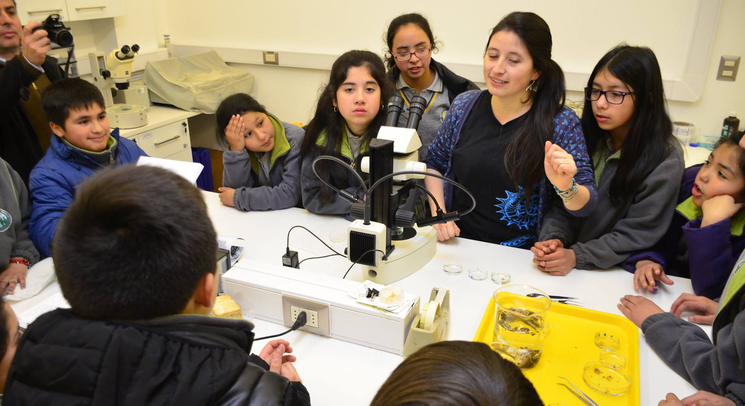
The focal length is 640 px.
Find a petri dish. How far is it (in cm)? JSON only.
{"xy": [606, 378], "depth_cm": 114.8}
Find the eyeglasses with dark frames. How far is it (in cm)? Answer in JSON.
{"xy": [608, 94], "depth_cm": 154.2}
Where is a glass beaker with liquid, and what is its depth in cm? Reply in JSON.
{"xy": [520, 323], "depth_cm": 121.1}
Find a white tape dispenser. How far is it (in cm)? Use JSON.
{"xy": [430, 322], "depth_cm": 120.5}
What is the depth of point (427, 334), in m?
1.183
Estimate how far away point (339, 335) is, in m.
1.271
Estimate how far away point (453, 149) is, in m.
1.707
